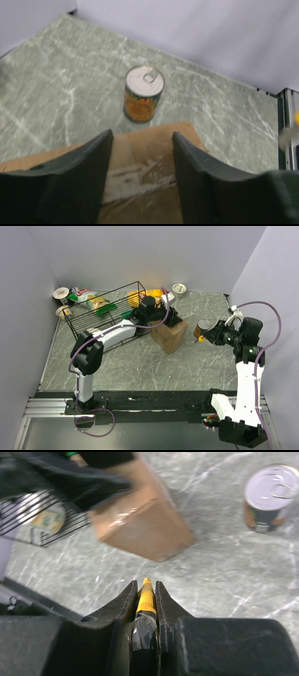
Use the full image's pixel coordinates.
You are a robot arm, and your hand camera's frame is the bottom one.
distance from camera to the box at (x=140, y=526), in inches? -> 10.2 inches
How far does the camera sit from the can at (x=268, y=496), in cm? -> 26.8 centimetres
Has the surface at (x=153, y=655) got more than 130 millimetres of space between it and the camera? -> nope
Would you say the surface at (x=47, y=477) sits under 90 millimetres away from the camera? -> nope
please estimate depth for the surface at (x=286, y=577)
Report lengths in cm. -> 33.0 centimetres
